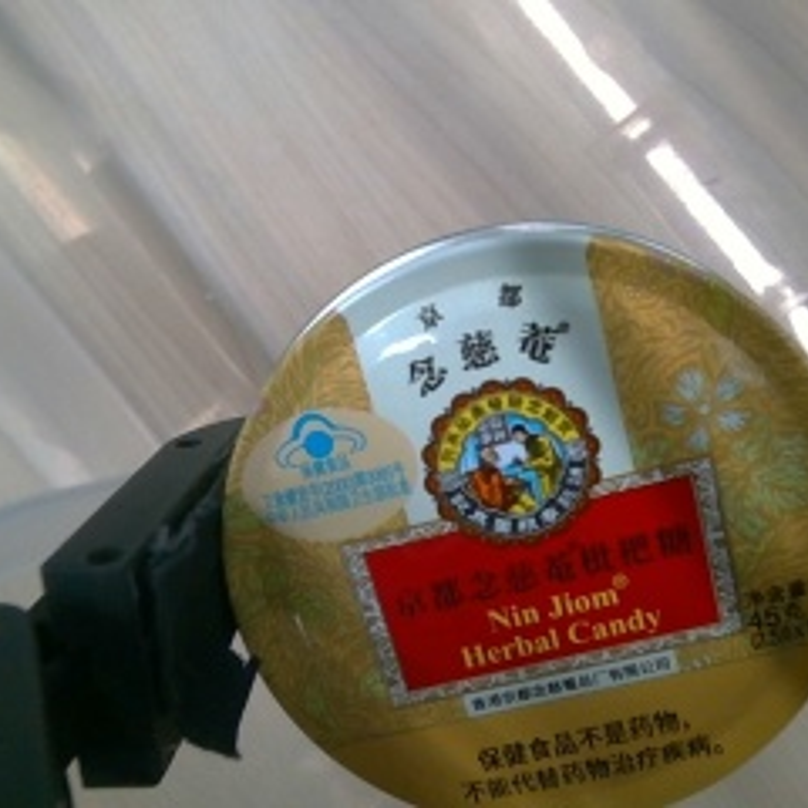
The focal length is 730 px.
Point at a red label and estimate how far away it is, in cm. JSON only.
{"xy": [493, 607], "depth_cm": 7.0}
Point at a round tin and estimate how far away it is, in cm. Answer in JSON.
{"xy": [543, 513], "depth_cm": 6.8}
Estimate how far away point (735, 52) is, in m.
0.15
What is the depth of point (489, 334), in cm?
6.4
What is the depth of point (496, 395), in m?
0.07
